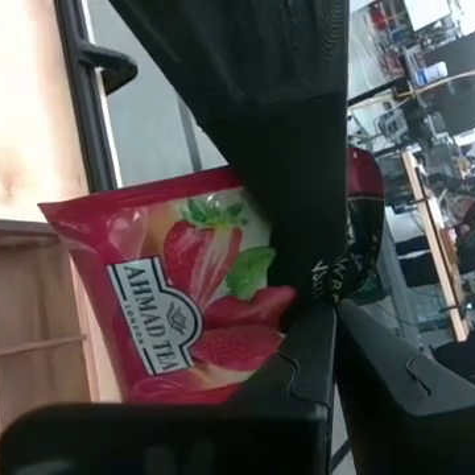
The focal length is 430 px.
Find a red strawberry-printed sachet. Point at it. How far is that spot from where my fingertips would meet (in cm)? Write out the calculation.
Where the fingertips would meet: at (332, 314), depth ≈ 10.9 cm
Red strawberry-printed sachet: at (178, 310), depth ≈ 10.5 cm
Ahead = object depth − fingertip depth = 10.5 − 10.9 = -0.4 cm
Right of the fingertips ≈ -3.8 cm
Down from the fingertips ≈ -0.2 cm
Distance = √(ahead² + right² + down²) = √((-0.4)² + (-3.8)² + (-0.2)²) = 3.8 cm
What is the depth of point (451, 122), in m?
3.246
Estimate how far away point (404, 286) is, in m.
2.812
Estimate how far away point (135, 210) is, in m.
0.101
